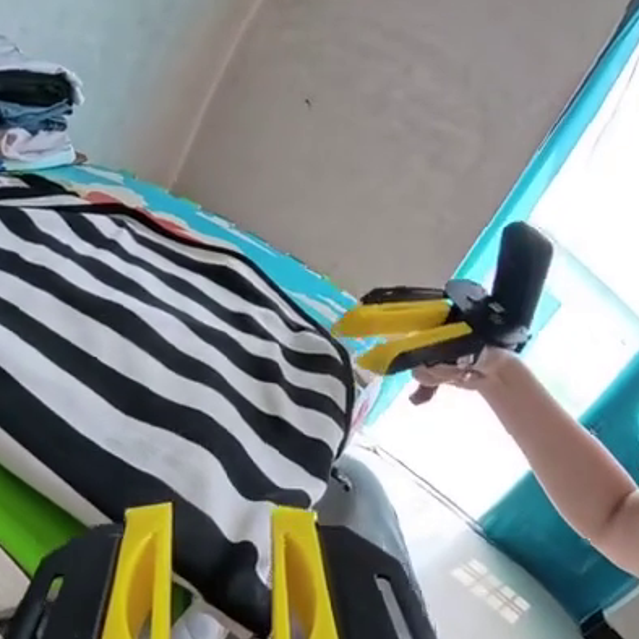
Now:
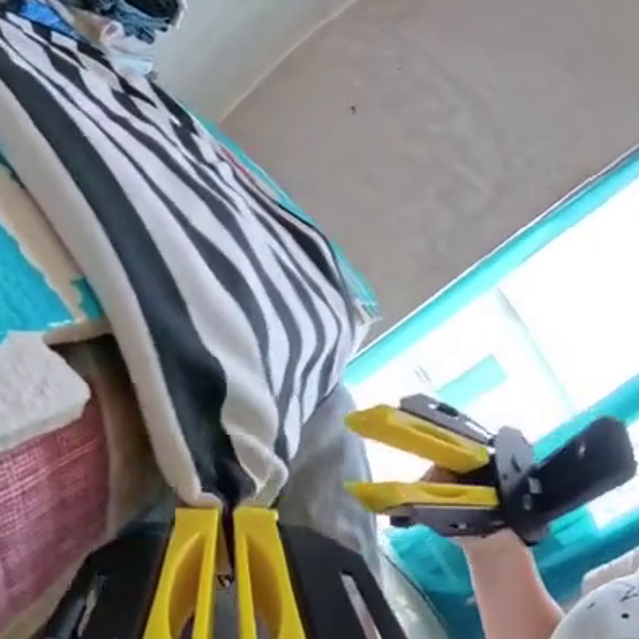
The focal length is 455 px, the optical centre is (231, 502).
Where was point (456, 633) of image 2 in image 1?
[577, 601]
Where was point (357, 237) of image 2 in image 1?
[360, 233]
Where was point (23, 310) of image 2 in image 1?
out of view
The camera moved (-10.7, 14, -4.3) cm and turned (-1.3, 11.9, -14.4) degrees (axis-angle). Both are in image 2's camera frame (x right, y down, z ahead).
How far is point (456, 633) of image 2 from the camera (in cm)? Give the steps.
In image 1: (577, 601)
Lens distortion: too large to triangulate
Estimated depth ≈ 248.1 cm
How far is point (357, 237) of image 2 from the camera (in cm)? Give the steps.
In image 1: (360, 233)
Lens distortion: too large to triangulate
Estimated depth ≈ 174.9 cm
